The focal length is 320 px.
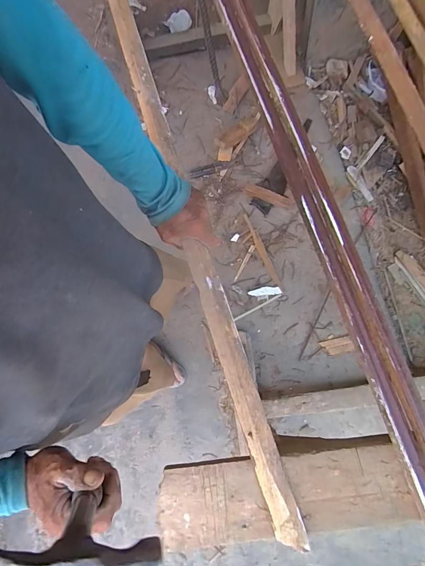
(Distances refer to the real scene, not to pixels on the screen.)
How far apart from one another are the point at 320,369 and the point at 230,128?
108.0 centimetres

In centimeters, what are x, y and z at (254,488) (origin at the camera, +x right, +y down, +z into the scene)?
(6.0, 29.6, 46.5)

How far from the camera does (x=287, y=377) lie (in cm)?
121.6

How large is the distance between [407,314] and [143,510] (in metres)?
1.225

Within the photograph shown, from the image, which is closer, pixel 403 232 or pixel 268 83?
pixel 268 83

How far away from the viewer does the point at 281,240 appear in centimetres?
133.6

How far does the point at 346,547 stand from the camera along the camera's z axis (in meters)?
1.107

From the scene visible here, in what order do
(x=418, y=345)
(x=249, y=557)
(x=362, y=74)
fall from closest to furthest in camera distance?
(x=249, y=557)
(x=418, y=345)
(x=362, y=74)

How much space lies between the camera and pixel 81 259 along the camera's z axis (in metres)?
0.303

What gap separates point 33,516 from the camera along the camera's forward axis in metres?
1.153

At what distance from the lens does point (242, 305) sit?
4.181 feet

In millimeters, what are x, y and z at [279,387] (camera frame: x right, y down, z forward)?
(251, 390, 1207)

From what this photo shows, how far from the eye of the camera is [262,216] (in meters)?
1.365

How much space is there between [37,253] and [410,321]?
139.4 centimetres

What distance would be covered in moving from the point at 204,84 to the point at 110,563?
1.673m

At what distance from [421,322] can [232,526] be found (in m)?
1.167

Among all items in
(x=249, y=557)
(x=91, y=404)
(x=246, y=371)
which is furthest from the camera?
(x=249, y=557)

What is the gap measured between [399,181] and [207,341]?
43.41 inches

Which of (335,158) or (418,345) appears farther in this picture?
(335,158)

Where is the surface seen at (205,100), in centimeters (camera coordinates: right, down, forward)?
(-3.3, -84.4, 150.0)

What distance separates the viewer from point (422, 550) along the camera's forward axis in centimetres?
109.0

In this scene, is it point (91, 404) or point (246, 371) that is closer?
point (91, 404)

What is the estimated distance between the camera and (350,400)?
113.3 cm
